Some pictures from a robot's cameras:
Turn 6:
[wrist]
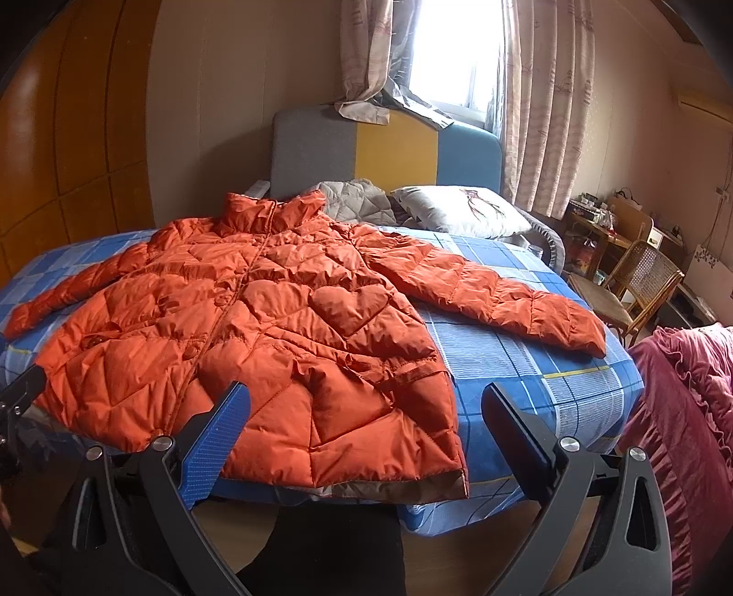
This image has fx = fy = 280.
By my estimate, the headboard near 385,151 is 1100 mm from the camera.
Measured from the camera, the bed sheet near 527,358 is 341 mm away.
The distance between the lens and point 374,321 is 311 mm.
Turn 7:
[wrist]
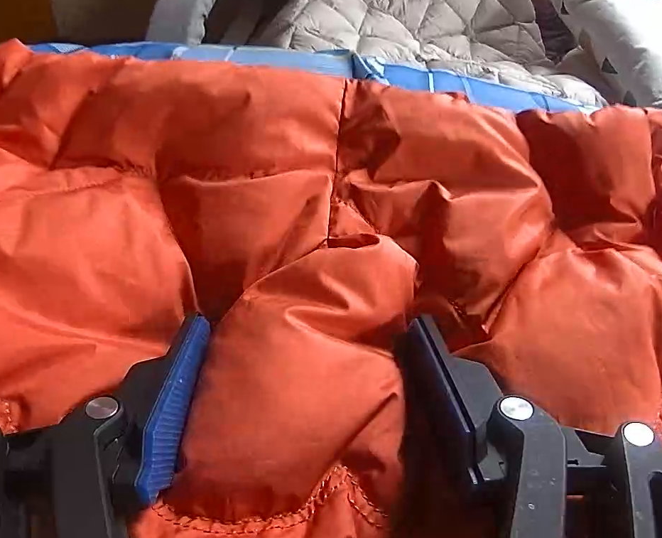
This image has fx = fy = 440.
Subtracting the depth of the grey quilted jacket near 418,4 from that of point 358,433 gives -491 mm.
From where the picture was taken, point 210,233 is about 128 mm away.
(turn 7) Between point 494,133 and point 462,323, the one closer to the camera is point 462,323.
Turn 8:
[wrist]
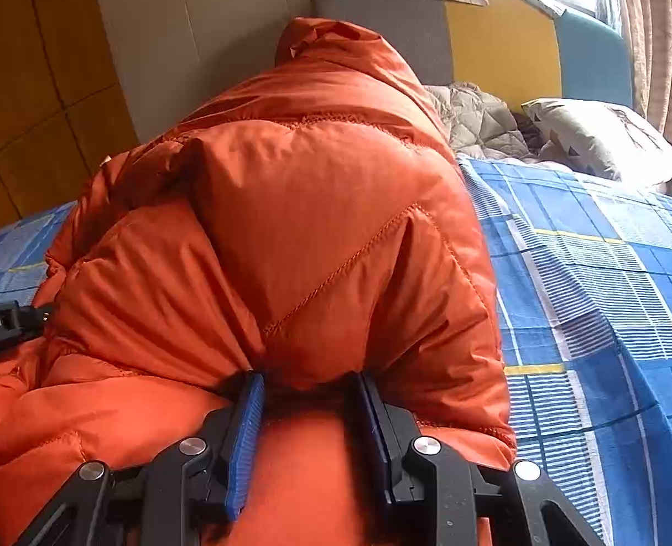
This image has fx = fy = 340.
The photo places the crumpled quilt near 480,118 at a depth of 728 mm.
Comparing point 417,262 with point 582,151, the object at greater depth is point 582,151.
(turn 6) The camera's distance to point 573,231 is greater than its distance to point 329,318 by 1124 mm.
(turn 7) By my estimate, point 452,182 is 145 mm from the camera.
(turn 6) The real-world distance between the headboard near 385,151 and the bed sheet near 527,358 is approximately 1080 mm.
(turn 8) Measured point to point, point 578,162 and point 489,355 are 745 mm apart.
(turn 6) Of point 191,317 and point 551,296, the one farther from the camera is point 551,296.
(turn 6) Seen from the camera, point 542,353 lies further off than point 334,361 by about 80 mm.
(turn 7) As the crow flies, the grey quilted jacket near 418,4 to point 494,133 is 563 mm.
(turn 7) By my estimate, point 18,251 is 98 mm from the camera.
